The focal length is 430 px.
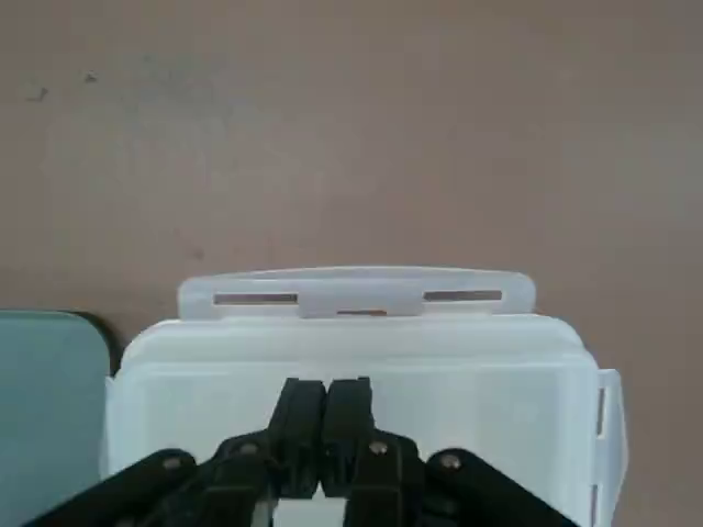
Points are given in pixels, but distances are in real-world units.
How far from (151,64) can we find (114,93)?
0.105ft

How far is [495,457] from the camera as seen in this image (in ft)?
0.672

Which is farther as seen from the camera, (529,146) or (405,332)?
(529,146)

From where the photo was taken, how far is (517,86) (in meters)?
0.311

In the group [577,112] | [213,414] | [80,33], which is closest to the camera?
[213,414]

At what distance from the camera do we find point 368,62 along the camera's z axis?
0.985 ft

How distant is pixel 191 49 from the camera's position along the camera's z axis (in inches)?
11.39

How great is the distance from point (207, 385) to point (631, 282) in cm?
31.9

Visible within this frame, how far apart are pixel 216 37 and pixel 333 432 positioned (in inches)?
11.17

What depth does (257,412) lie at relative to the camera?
191mm

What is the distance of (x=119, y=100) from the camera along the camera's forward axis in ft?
0.943

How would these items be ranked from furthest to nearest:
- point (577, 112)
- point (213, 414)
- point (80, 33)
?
1. point (577, 112)
2. point (80, 33)
3. point (213, 414)

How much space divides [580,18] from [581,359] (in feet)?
0.858

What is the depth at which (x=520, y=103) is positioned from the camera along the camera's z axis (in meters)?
0.312

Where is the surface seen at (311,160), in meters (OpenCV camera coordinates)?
(-0.031, -0.076, 0.302)

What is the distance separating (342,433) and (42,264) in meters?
0.281

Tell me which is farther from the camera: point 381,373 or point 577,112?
point 577,112

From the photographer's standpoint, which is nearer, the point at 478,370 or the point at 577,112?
the point at 478,370

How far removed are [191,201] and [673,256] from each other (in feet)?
1.212

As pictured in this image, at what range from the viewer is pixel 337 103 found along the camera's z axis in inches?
11.83

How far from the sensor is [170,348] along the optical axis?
19.0 centimetres

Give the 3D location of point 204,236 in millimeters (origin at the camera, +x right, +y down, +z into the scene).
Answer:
(-106, -22, 299)

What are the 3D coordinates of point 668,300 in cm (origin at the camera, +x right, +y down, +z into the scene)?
(24.9, 2.6, 33.4)
